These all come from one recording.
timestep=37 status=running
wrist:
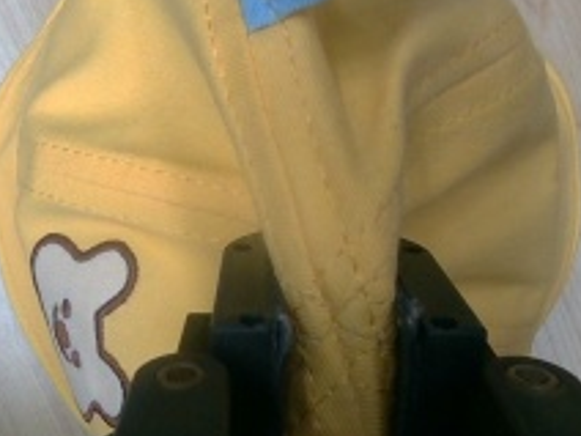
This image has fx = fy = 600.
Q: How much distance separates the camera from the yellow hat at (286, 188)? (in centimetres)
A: It's roughly 8 centimeters from the lens.
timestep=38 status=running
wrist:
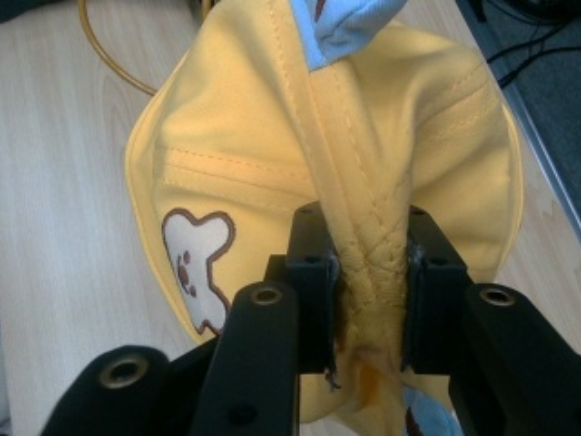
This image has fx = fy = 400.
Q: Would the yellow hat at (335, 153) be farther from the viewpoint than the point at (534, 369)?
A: Yes
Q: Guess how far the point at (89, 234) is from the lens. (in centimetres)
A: Its depth is about 38 centimeters.
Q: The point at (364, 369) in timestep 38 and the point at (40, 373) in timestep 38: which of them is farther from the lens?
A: The point at (40, 373) in timestep 38.
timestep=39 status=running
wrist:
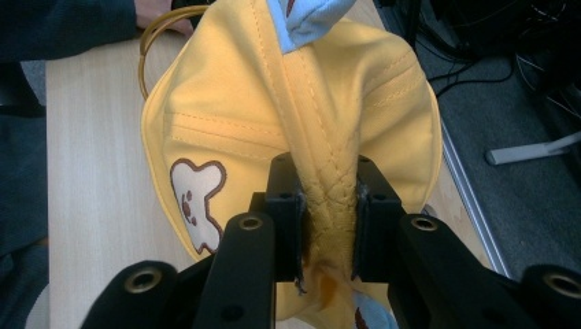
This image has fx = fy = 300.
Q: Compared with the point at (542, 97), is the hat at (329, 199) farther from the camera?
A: No
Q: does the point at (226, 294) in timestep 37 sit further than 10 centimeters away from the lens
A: No
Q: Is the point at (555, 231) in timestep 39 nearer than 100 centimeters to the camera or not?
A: No
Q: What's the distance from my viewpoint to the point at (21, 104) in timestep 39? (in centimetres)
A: Approximately 55 centimeters.
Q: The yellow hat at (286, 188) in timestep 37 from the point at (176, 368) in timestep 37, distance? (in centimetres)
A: approx 3 centimeters
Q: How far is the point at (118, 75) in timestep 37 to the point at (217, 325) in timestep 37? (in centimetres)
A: Around 7 centimeters, point to point.
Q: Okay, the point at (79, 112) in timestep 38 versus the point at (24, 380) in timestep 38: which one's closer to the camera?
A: The point at (24, 380) in timestep 38 is nearer.
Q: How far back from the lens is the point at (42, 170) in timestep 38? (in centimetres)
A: Estimated at 40 centimeters.
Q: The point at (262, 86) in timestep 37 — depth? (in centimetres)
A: 8 centimeters.
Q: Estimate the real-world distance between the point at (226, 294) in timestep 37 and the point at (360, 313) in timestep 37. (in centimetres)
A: ~2 centimeters
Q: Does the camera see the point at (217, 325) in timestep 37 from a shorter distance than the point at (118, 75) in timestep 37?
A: Yes
